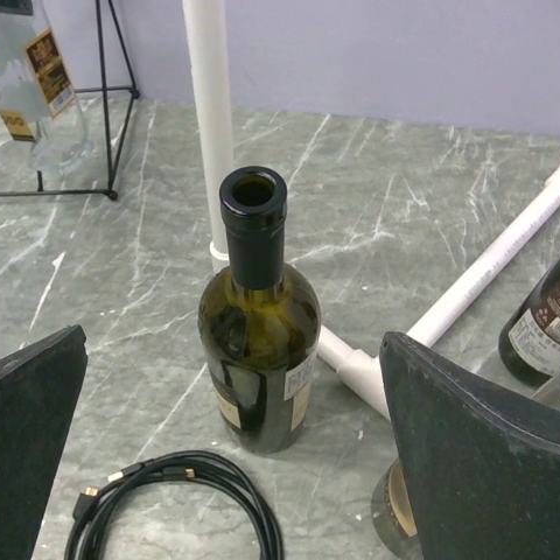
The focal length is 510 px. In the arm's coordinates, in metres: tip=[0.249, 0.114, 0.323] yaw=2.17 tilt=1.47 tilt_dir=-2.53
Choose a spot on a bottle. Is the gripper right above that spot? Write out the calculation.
Bottle: at (259, 306)
Spot straight below the gripper: (268, 518)
Error right in the picture ≈ 0.004 m
Error up in the picture ≈ 0.071 m
Picture right, in the arm's axes = (cos(yaw), sin(yaw)) = (cos(2.17), sin(2.17)) = (-0.564, 0.826)
Picture up, in the arm's axes = (-sin(yaw), cos(yaw)) = (-0.826, -0.564)
Move = error right × picture right + error up × picture up = 0.004 × (-0.564, 0.826) + 0.071 × (-0.826, -0.564) = (-0.061, -0.037) m
Target = tip + move = (0.249, 0.114) + (-0.061, -0.037) = (0.188, 0.077) m
Length of the move = √((-0.061)² + (-0.037)²) = 0.071 m
Lined up (within 0.02 m)? 0.071 ≥ 0.02, so no
